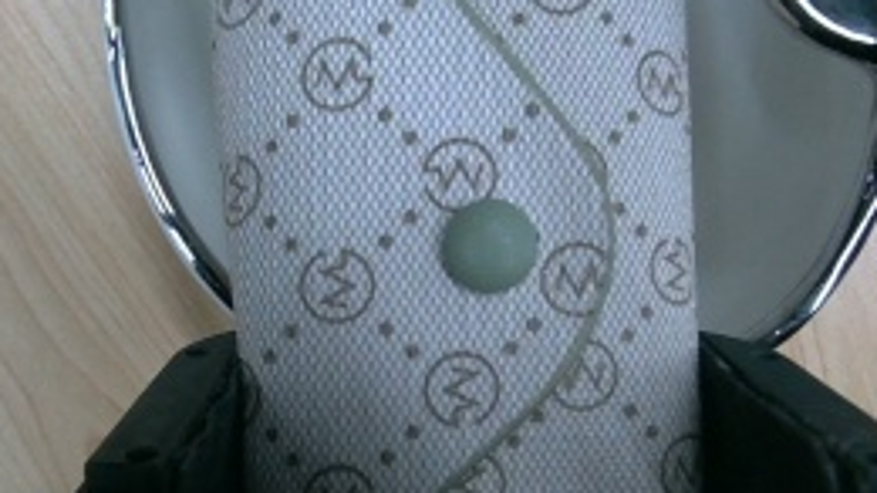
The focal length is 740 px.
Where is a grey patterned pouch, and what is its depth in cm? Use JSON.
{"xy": [453, 268], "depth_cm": 8.3}
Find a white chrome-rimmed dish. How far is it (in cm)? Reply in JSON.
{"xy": [811, 214], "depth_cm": 11.9}
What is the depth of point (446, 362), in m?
0.084
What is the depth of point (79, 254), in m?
0.184
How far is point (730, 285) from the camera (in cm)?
12.8
